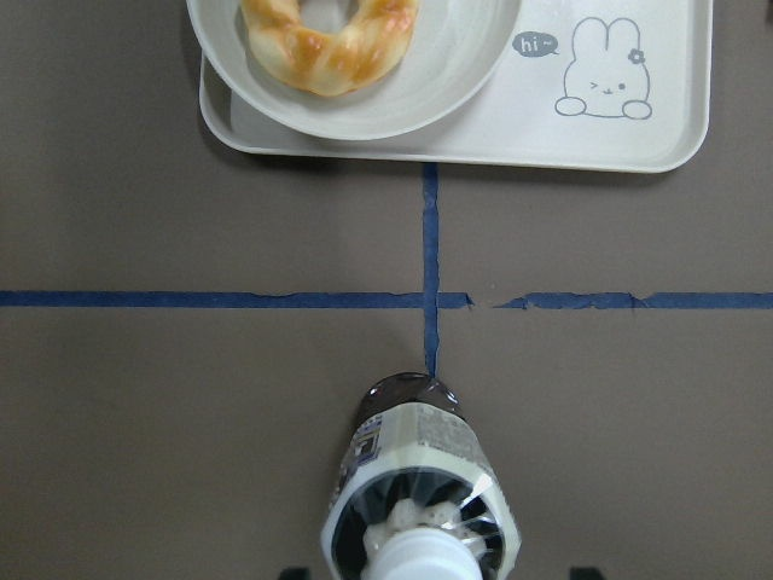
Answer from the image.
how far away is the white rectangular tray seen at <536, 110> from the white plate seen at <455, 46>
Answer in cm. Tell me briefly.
Close to 6.4 cm.
